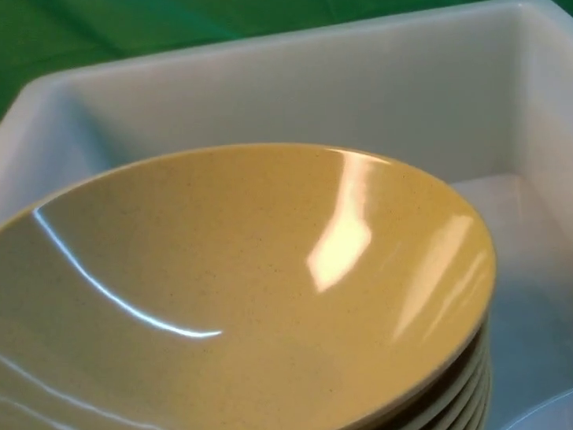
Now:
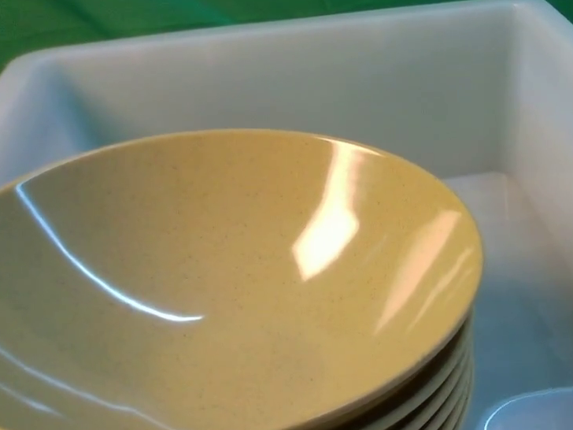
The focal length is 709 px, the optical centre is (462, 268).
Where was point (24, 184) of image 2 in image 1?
[42, 208]
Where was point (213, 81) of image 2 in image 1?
[223, 96]
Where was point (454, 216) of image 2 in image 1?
[466, 221]
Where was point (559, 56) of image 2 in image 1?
[565, 55]
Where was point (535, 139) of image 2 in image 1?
[545, 138]
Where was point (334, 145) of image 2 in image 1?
[345, 155]
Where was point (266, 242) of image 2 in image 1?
[281, 254]
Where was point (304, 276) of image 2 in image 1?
[320, 287]
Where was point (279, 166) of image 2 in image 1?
[290, 179]
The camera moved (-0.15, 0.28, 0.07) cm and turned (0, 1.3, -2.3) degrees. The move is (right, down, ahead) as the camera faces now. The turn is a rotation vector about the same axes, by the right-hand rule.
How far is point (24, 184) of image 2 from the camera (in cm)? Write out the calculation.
In image 1: (42, 208)
Lens distortion: small
Corrected for the turn = (42, 208) rotated by (0, -1.3, 2.3) degrees = (23, 190)
Disparity in y = 190 - 184 = 6 px, too small to triangulate
Estimated depth ≈ 32.8 cm
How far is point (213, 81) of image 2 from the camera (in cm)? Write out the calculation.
In image 1: (223, 96)
Lens distortion: small
Corrected for the turn = (223, 96) rotated by (0, -1.3, 2.3) degrees = (212, 85)
Disparity in y = 85 - 81 = 4 px, too small to triangulate
Estimated depth ≈ 53.8 cm
